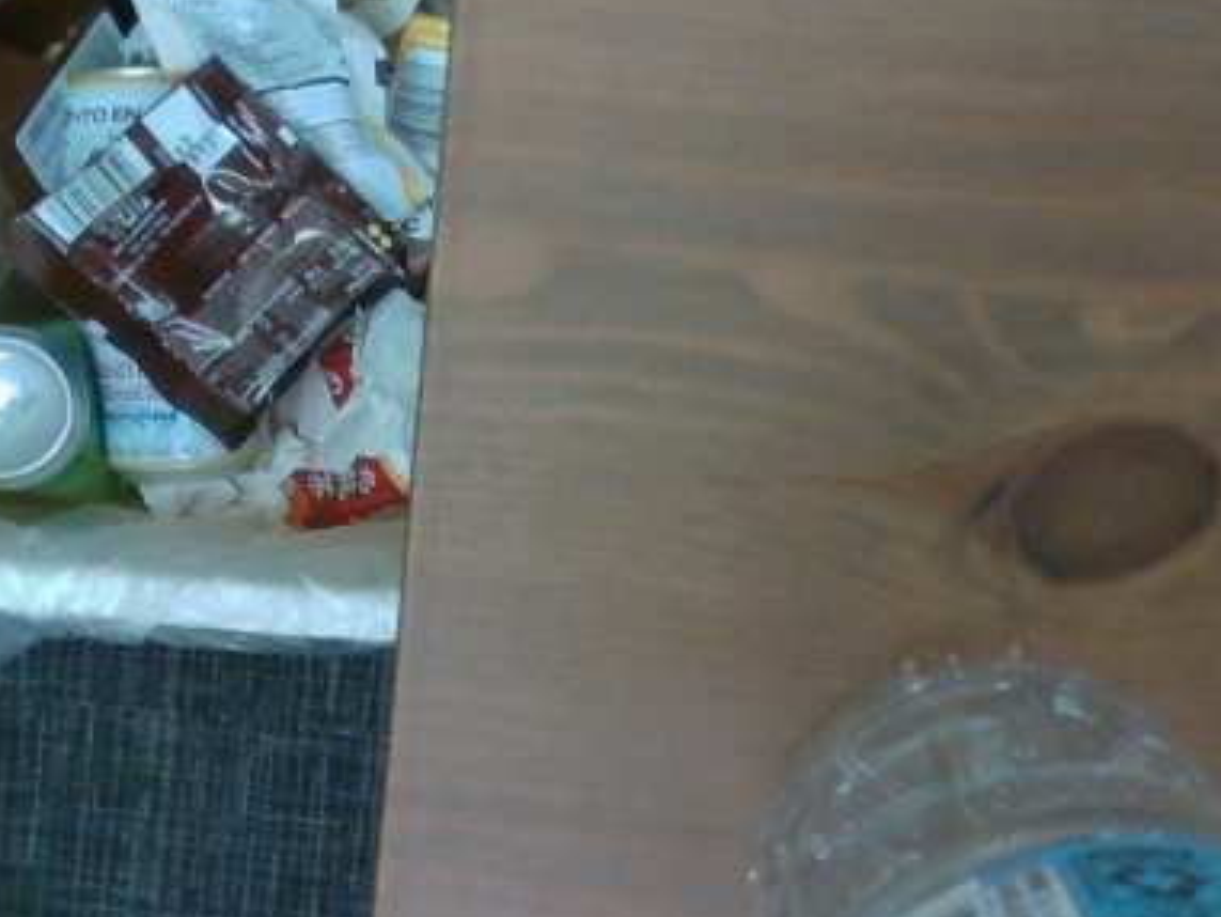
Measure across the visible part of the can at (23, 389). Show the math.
Actual span: about 5.6 cm
Opposite edges: (18, 330), (32, 496)
Apparent span = sqrt((32 - 18)^2 + (496 - 330)^2) = 167 px
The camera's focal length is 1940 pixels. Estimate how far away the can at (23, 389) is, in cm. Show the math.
Distance = focal length * actual span / apparent span = 1940 * 5.6 / 167 = 65.1 cm
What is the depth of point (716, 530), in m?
0.264
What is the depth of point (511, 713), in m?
0.266
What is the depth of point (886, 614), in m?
0.265
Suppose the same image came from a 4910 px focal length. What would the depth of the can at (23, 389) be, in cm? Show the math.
Distance = focal length * actual span / apparent span = 4910 * 5.6 / 167 = 164.6 cm
